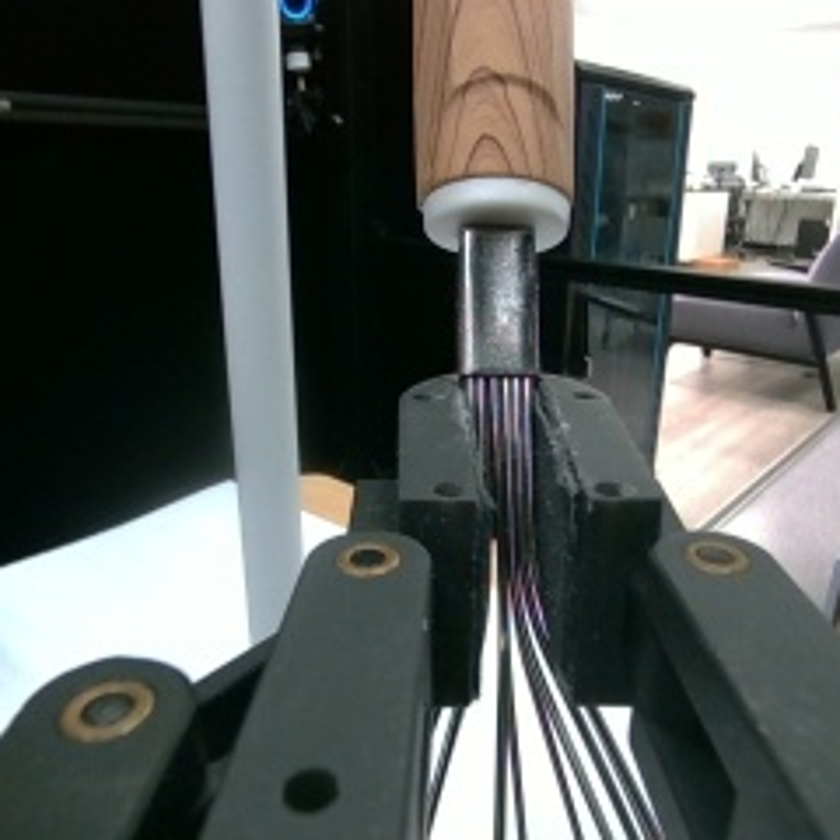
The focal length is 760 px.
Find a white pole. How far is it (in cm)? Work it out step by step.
Position in the image: (260, 491)
Edge pixels: (224, 320), (290, 315)
Size in the image = √((290 - 224)² + (320 - 315)²) = 66 px
Physical size ≈ 1.9 cm
Depth = focal length · physical size / size in the image = 760 · 1.9 / 66 = 21.9 cm
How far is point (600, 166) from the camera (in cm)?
167.9
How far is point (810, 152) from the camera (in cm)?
433.8
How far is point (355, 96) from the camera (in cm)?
150.9
